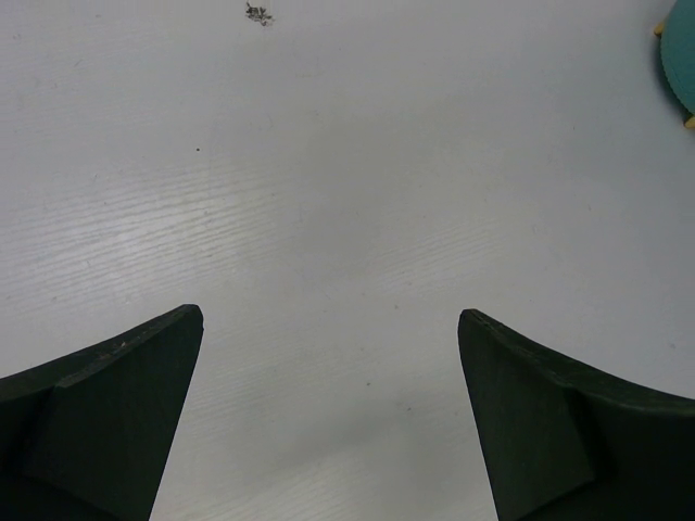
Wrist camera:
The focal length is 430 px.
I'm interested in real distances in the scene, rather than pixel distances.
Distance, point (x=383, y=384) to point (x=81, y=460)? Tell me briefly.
It comes to 23.7 cm.

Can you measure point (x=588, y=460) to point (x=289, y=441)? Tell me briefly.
I'd say 24.6 cm.

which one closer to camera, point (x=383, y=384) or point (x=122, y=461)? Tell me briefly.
Should be point (x=122, y=461).

